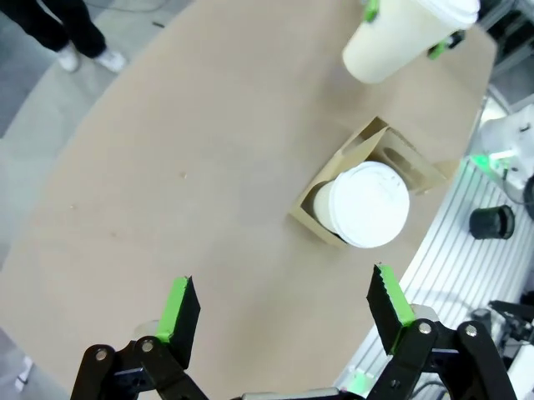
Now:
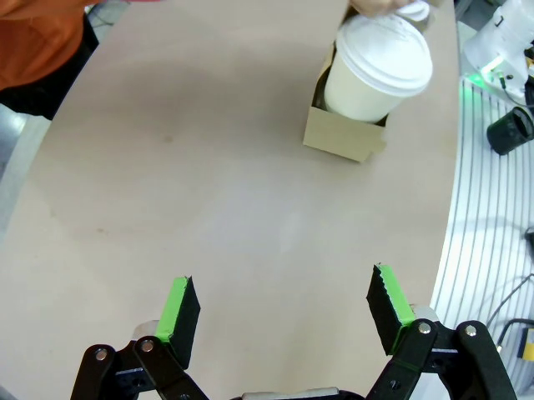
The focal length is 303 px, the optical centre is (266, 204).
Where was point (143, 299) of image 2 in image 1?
[136, 296]
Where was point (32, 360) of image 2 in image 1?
[33, 316]
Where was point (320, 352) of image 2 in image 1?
[257, 368]
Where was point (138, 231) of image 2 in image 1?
[143, 244]
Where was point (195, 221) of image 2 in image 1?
[190, 249]
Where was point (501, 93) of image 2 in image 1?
[499, 182]
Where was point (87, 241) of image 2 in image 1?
[100, 239]
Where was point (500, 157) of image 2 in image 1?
[475, 240]
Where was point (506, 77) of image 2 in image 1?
[510, 169]
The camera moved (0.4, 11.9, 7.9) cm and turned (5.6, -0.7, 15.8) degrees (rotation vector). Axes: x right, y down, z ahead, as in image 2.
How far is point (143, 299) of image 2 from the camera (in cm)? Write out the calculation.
Same point in image 1: (136, 296)
Lens distortion: too large to triangulate
Depth ≈ 33.5 cm
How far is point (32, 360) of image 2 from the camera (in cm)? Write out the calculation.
Same point in image 1: (33, 316)
Lens distortion: too large to triangulate
Depth ≈ 30.3 cm
